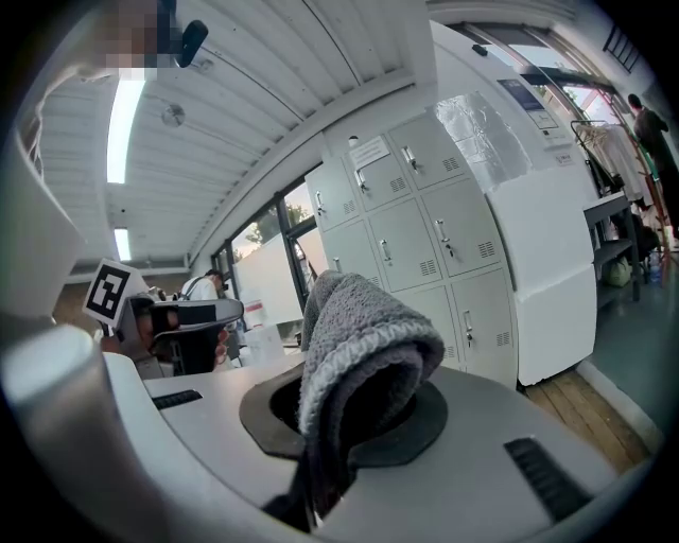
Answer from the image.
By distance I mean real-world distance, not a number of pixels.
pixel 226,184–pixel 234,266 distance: 5.4 feet
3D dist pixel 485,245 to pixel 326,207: 2.9 feet
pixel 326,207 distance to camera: 3.1 feet
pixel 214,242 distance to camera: 9.6 feet
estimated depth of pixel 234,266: 9.5 feet
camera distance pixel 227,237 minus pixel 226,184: 3.2 feet
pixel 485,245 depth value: 1.9 feet
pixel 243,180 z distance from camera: 6.4 feet
